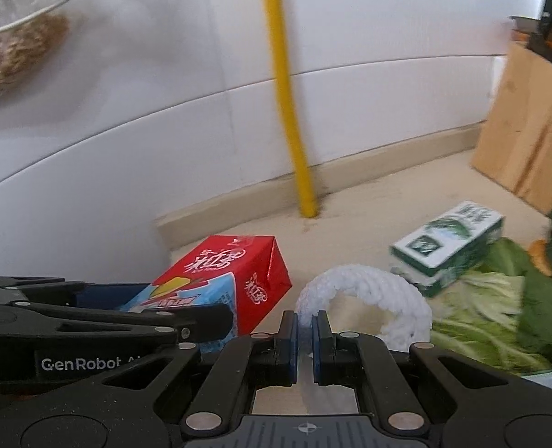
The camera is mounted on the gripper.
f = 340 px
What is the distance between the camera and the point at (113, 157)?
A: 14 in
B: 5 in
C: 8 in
A
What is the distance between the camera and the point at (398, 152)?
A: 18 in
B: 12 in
A
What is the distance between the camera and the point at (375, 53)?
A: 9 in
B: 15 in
B
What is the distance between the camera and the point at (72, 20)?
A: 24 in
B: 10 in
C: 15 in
B
